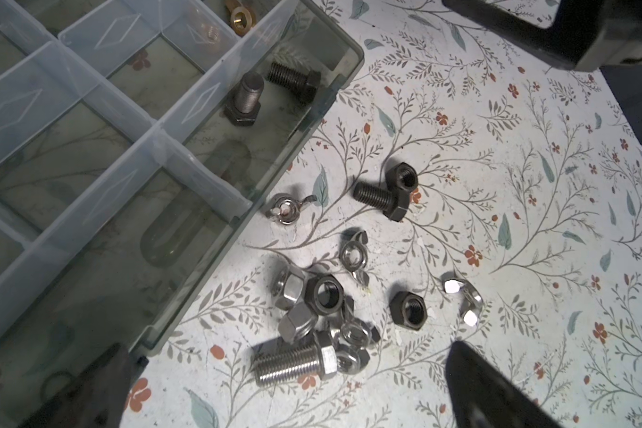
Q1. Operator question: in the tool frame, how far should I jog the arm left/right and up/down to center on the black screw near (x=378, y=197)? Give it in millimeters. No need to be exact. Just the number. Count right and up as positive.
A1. [72, -37]

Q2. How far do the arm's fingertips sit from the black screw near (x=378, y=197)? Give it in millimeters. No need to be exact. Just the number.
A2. 174

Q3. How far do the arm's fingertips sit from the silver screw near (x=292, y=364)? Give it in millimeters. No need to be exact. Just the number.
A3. 110

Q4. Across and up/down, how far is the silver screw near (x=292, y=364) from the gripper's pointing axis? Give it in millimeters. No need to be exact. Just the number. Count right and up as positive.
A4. [3, -92]

